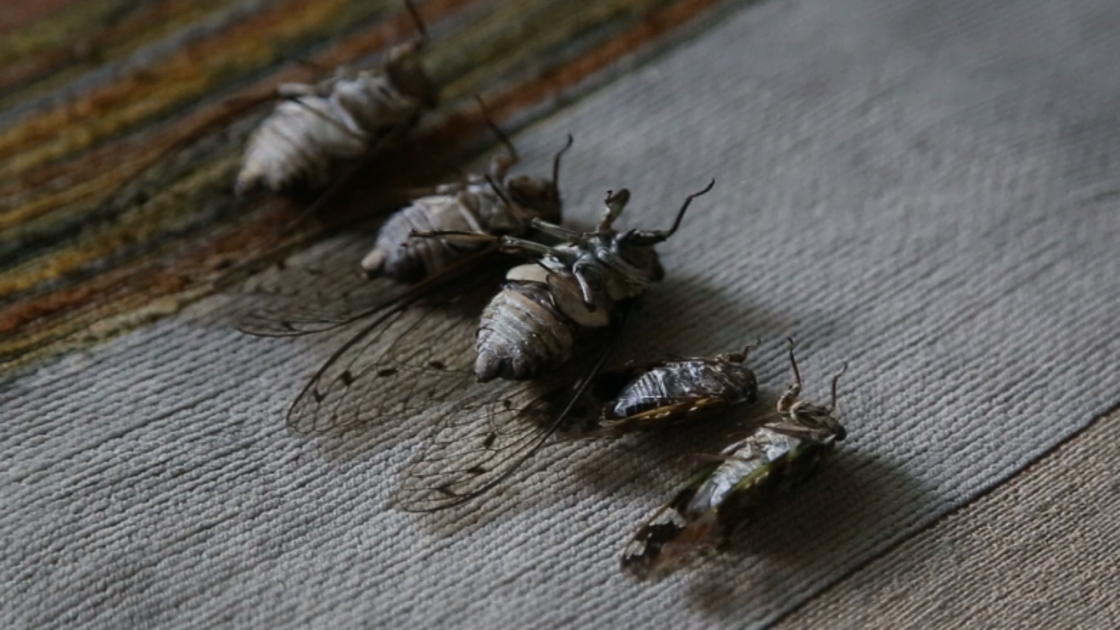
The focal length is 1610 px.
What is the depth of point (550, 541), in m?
0.224
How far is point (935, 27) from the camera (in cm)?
29.2
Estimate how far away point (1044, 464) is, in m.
0.231
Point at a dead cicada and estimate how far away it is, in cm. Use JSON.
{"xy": [450, 353], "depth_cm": 23.9}
